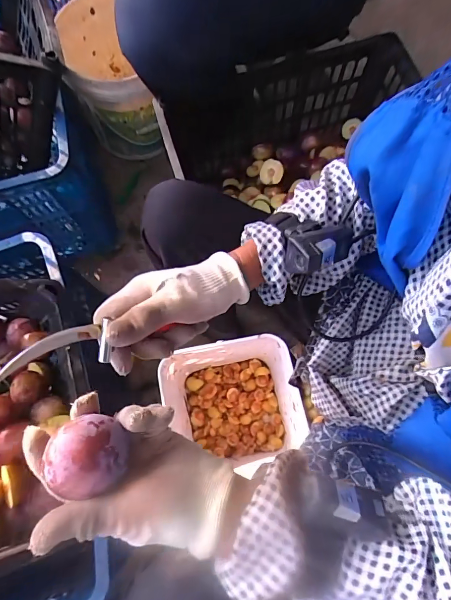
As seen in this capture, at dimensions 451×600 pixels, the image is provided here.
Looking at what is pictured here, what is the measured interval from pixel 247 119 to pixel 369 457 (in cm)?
71.4

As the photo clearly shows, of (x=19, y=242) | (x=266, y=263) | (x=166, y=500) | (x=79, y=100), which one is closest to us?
(x=166, y=500)

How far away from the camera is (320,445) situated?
434 millimetres

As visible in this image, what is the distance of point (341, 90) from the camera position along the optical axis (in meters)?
0.806

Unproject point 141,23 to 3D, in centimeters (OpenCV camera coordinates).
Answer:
(-12.2, -40.6, 52.4)

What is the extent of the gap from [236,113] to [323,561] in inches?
30.94

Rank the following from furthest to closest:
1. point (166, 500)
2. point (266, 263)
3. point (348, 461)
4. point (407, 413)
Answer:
1. point (348, 461)
2. point (407, 413)
3. point (266, 263)
4. point (166, 500)

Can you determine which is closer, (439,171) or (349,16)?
(439,171)

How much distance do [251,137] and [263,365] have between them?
0.535m

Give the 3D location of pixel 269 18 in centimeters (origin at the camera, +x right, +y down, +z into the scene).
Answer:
(8.0, -50.8, 64.5)

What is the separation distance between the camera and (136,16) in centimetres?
51.3

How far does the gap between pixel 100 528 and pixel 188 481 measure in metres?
0.064

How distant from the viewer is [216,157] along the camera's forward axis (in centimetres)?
86.4

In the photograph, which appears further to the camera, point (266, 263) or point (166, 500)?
point (266, 263)

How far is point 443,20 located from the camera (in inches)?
44.77

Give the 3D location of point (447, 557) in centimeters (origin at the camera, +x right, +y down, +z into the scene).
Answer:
(16.9, 19.6, 27.4)

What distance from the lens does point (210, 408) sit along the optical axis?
766 millimetres

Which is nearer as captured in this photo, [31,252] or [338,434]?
[338,434]

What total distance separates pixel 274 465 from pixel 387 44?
0.838m

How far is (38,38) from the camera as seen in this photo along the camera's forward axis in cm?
65.9

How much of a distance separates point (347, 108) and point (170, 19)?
0.493m

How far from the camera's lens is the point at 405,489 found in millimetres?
319

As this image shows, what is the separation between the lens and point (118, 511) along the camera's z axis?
0.796ft
